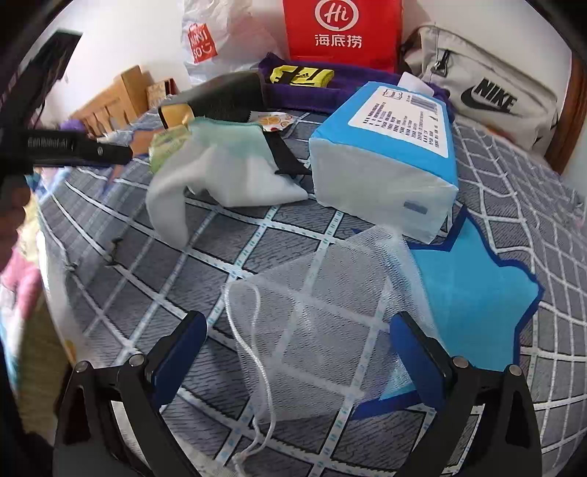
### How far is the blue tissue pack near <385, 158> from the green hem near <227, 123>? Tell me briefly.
Straight-line distance, the blue tissue pack near <385, 158> to the green hem near <227, 123>: 142 mm.

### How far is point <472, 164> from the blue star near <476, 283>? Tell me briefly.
Straight-line distance, point <472, 164> to the blue star near <476, 283>: 163 mm.

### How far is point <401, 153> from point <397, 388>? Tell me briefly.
Straight-line distance, point <401, 153> to point <397, 388>: 121 mm.

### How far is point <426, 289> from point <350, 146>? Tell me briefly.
Straight-line distance, point <426, 289> to point <350, 146>: 91 mm.

